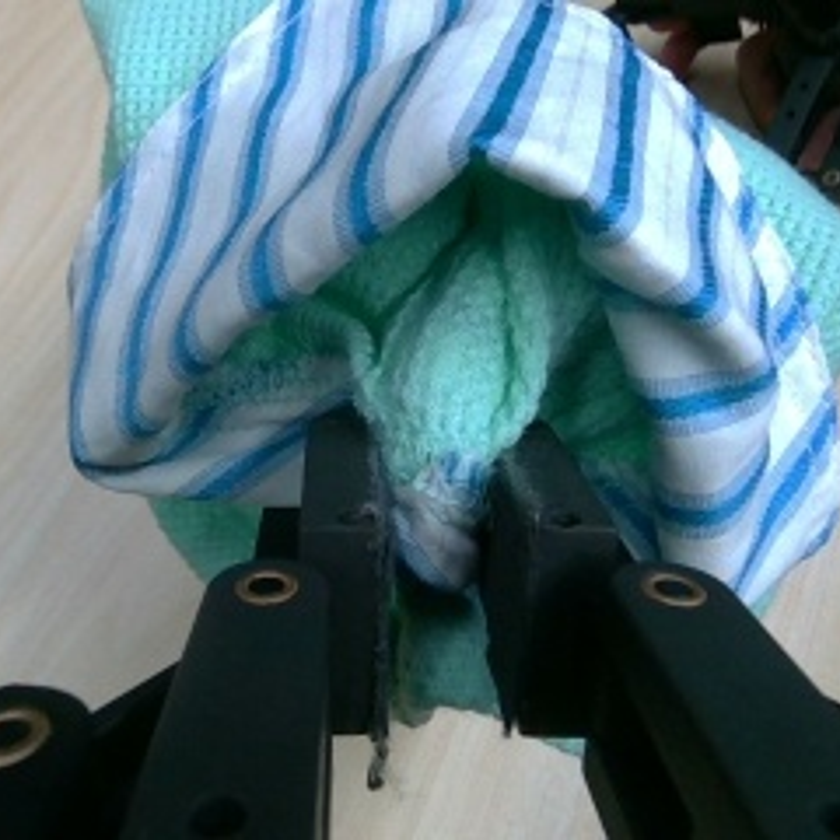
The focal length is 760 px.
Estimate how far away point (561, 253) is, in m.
0.091
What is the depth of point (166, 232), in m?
0.095
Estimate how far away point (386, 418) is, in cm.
9.4
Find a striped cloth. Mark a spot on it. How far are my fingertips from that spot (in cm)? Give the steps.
Where the fingertips would meet: at (426, 463), depth ~ 11.2 cm
Striped cloth: at (463, 71), depth ~ 7.6 cm
Forward = object depth - fingertip depth = 7.6 - 11.2 = -3.6 cm
Right of the fingertips ~ 0.0 cm
Down from the fingertips ~ -4.2 cm
Distance = sqrt(forward**2 + right**2 + down**2) = sqrt((-3.6)**2 + 0.0**2 + (-4.2)**2) = 5.5 cm
